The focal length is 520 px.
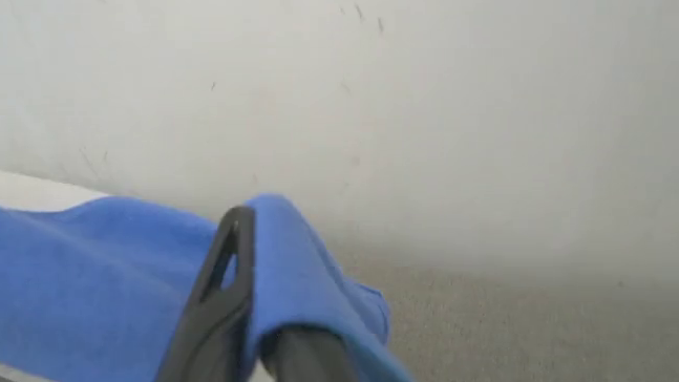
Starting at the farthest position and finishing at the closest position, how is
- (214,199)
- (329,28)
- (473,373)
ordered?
(214,199) > (329,28) > (473,373)

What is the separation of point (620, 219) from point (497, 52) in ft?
0.679

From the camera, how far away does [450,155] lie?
530 mm

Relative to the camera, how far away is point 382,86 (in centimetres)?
49.8

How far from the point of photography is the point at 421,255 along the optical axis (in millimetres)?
630

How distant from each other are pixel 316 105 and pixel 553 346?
0.295 metres

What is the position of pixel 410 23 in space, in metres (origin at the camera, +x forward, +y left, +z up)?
(0.450, -0.060, 0.143)

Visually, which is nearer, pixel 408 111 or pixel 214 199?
pixel 408 111

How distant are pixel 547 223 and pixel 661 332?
0.136 metres

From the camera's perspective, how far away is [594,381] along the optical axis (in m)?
0.418

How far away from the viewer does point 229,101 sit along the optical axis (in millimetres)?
557

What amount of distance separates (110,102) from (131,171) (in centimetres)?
11.5

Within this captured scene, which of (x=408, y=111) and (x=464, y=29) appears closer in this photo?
(x=464, y=29)

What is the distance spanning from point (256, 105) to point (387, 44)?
0.161 m

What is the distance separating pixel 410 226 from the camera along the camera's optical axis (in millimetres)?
606

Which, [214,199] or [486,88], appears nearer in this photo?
[486,88]

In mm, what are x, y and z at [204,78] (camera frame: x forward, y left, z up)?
(544, 148, 122)

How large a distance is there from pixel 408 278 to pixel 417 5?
0.244 m

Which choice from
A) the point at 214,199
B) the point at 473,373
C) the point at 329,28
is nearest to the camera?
the point at 473,373

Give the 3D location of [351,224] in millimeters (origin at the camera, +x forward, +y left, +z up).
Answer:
(631, -11, -39)

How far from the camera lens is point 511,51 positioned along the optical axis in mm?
447

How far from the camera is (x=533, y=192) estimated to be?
1.753 feet

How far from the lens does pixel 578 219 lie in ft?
1.777
